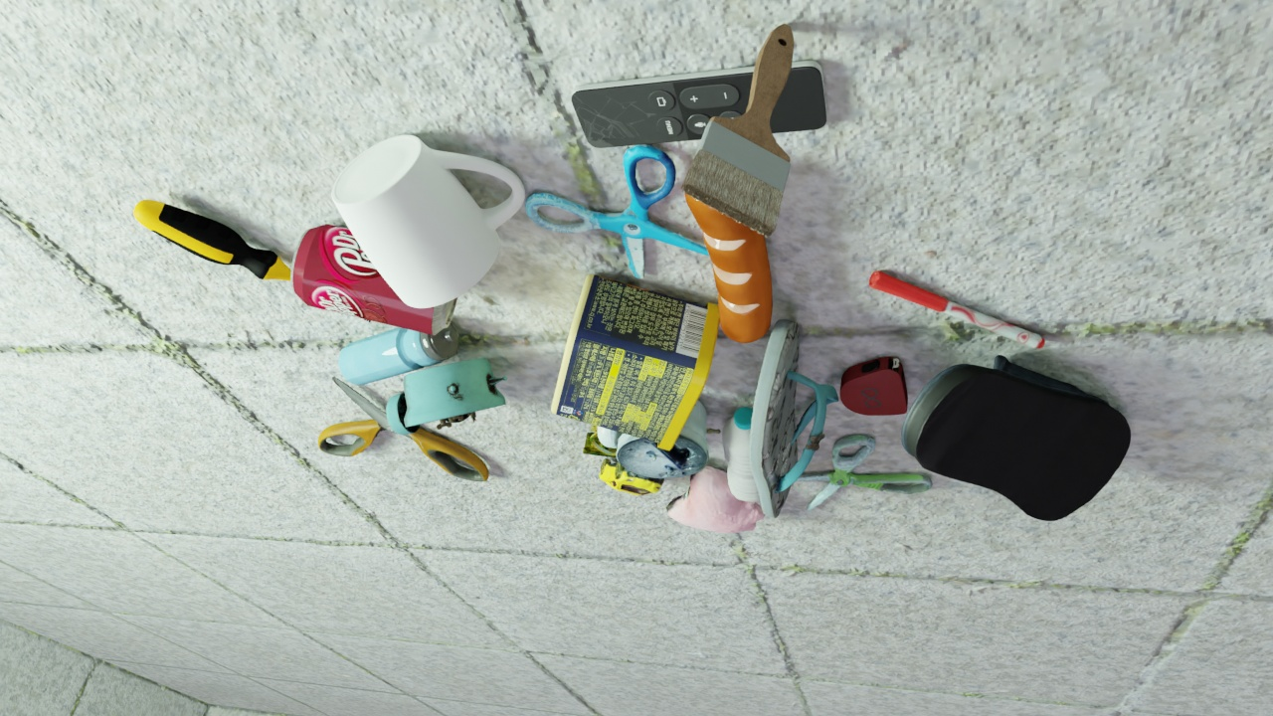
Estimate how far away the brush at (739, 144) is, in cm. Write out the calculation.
Edges: (789, 26), (711, 207)
Real size across the view: about 9.5 cm
Size in the image = sqrt((789 - 711)^2 + (207 - 26)^2) = 197 px
Focal length: about 910 px
Depth = focal length * real size / size in the image = 910 * 9.5 / 197 = 43.9 cm
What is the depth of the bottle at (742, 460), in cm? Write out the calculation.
Edges: (738, 407), (746, 502)
Real size across the view: about 8.8 cm
Size in the image = sqrt((746 - 738)^2 + (502 - 407)^2) = 95 px
Depth = focal length * real size / size in the image = 910 * 8.8 / 95 = 84.3 cm
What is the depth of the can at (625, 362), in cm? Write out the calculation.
Edges: (655, 290), (618, 431)
Real size across the view: about 11.4 cm
Size in the image = sqrt((655 - 618)^2 + (431 - 290)^2) = 146 px
Depth = focal length * real size / size in the image = 910 * 11.4 / 146 = 71.1 cm
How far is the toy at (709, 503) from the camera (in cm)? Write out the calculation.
Edges: (690, 477), (754, 528)
Real size across the view: about 8.4 cm
Size in the image = sqrt((754 - 690)^2 + (528 - 477)^2) = 82 px
Depth = focal length * real size / size in the image = 910 * 8.4 / 82 = 93.2 cm
